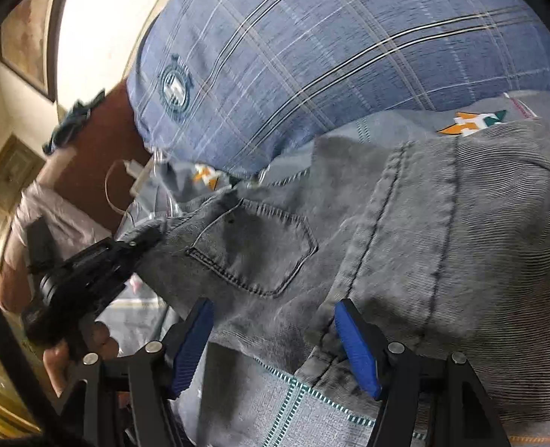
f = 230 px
Can you tell how far the patterned bedspread near (x=305, y=419) is from the camera? Measure in cm. Answer: 11.1 centimetres
The spot at (x=356, y=278) is how far from the camera? Measure in cm. Answer: 13.7 centimetres
How far does the camera sit from the spot at (x=150, y=104)? Measure in cm. Answer: 49.1 centimetres
Checking: how far is the spot at (x=84, y=190) from my camera right now? Measure in cm. Answer: 54.4 centimetres
